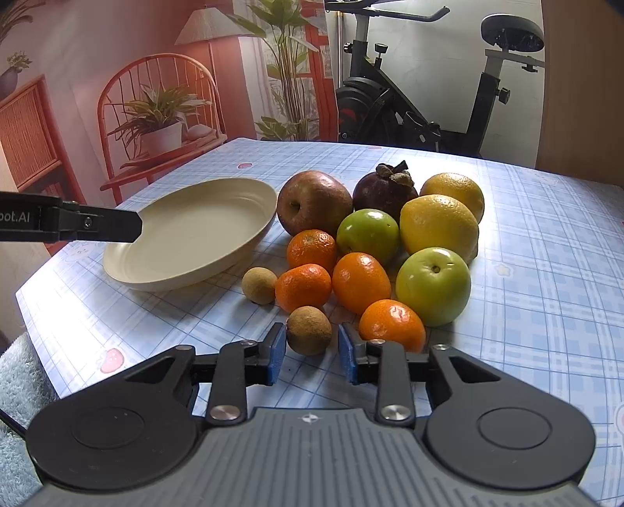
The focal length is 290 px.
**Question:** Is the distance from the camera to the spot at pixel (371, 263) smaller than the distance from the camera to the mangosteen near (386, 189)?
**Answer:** yes

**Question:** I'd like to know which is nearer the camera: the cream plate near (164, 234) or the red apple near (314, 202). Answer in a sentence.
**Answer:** The red apple is nearer.

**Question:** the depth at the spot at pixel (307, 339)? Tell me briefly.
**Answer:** Around 13.7 centimeters.

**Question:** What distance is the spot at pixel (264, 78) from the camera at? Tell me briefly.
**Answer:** 90.0 centimeters or so.

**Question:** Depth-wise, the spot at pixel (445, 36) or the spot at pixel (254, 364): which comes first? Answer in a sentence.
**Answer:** That would be the spot at pixel (254, 364).

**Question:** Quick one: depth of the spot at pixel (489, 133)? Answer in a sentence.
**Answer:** The spot at pixel (489, 133) sits about 98.8 centimeters away.

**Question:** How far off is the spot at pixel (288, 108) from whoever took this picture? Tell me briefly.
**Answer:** About 101.4 centimeters.

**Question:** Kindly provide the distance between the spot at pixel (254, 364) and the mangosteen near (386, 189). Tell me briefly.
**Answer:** 18.3 centimeters

